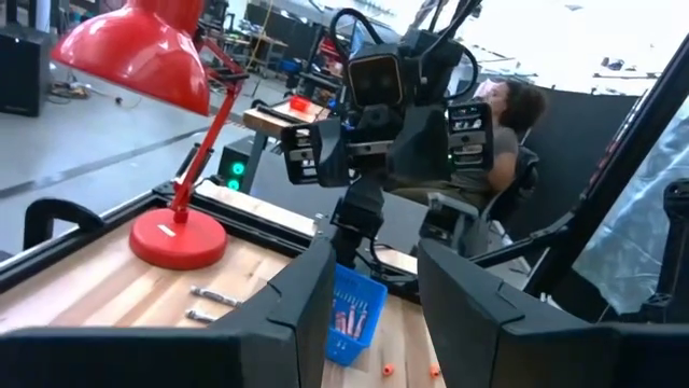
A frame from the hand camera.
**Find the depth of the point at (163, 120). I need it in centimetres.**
371.9

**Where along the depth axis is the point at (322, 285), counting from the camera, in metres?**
0.080

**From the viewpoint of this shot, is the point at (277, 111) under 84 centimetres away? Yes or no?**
No.

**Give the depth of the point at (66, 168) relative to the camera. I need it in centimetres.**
223.7

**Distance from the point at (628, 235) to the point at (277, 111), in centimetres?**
236.1

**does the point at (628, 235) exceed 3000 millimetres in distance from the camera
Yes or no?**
No.

